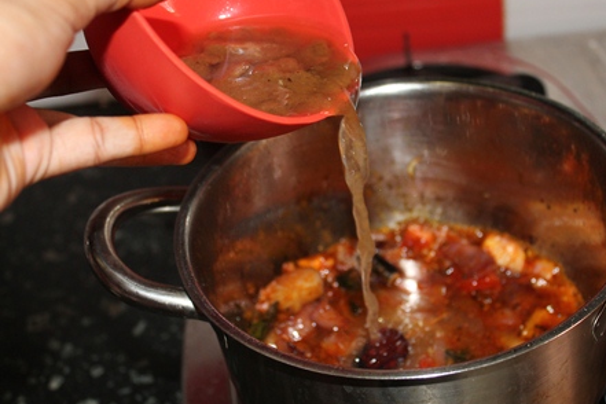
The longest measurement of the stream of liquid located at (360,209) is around 0.105 m.
